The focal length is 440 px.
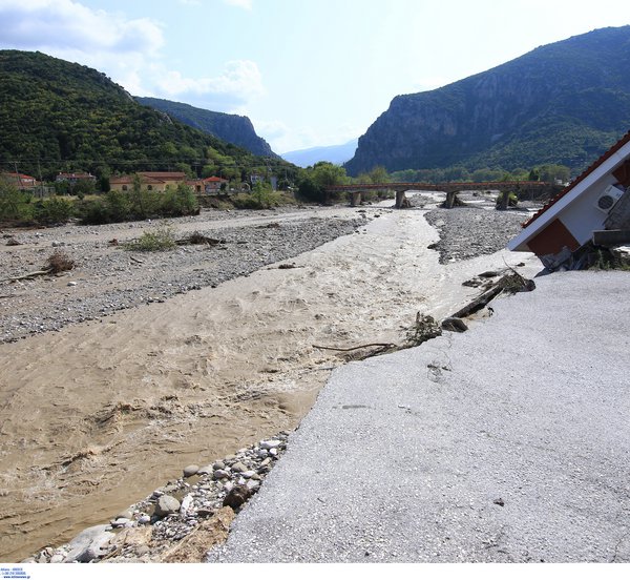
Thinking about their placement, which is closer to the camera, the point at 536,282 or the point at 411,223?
the point at 536,282

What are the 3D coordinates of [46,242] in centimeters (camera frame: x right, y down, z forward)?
(-1914, -341, 3114)

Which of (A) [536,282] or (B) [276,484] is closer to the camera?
(B) [276,484]

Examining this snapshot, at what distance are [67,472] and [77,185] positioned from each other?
64.4 metres

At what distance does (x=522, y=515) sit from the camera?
3439 millimetres

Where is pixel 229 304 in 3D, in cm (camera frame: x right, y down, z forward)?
(-298, 49, 1519)

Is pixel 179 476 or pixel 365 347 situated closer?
pixel 179 476

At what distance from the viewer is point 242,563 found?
3172 millimetres

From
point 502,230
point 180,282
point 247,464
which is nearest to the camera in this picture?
point 247,464

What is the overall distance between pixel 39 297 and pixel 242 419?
41.4 ft

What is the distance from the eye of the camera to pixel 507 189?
65.0 metres

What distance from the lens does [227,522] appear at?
3.84m

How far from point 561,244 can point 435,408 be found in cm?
875

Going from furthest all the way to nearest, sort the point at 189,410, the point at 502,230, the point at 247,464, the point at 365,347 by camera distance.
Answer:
the point at 502,230, the point at 365,347, the point at 189,410, the point at 247,464

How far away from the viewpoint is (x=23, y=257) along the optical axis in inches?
957

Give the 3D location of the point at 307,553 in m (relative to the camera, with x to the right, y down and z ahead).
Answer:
(-0.06, 1.95, 3.23)

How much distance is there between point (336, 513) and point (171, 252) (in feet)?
77.9

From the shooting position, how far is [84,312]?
14016 millimetres

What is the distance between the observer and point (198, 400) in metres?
8.30

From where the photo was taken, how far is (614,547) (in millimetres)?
3055

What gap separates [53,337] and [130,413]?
5702 millimetres

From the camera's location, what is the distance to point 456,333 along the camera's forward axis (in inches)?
327

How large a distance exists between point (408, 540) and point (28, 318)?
551 inches
